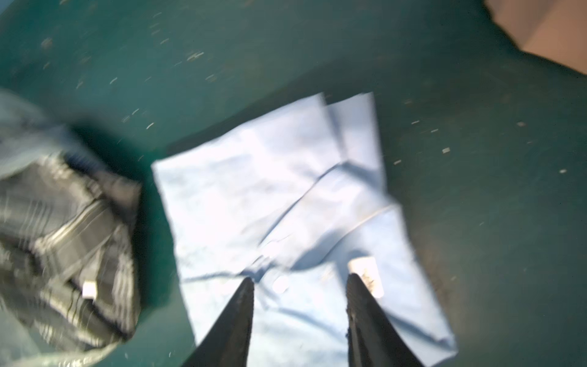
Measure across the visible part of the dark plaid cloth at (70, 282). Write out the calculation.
Real size ≈ 20.5 cm
Endpoints: (70, 167), (70, 350)
Size in the image = 350 - 167 = 183 px
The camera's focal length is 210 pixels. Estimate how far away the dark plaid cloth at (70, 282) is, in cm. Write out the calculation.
Distance = focal length × real size / size in the image = 210 × 20.5 / 183 = 23.5 cm
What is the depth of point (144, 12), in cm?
21.3
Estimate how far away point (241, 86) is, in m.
0.19
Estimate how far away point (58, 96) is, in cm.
27.1
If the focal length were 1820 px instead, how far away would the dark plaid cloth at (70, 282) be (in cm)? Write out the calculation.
Distance = focal length × real size / size in the image = 1820 × 20.5 / 183 = 203.9 cm
